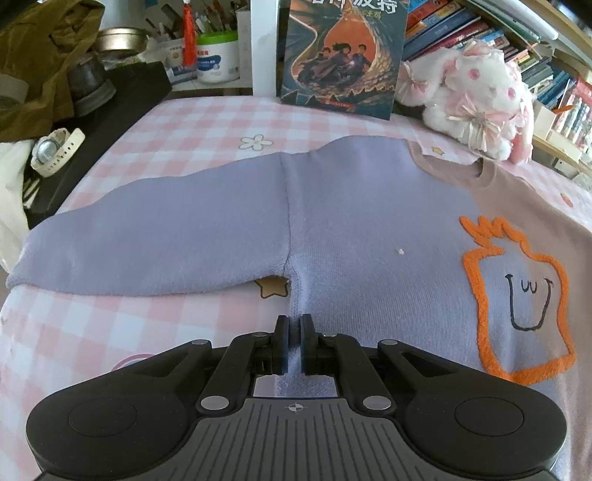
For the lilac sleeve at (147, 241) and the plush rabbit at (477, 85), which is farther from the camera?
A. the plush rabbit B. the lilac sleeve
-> A
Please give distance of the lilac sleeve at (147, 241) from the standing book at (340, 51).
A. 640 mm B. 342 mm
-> B
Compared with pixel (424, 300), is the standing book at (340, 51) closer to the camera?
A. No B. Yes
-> A
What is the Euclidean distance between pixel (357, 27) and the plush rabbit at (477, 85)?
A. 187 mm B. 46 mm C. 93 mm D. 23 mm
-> A
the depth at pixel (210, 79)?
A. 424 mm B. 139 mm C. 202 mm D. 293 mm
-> A
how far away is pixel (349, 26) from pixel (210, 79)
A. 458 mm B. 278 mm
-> B
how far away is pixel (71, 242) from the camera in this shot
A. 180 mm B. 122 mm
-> A
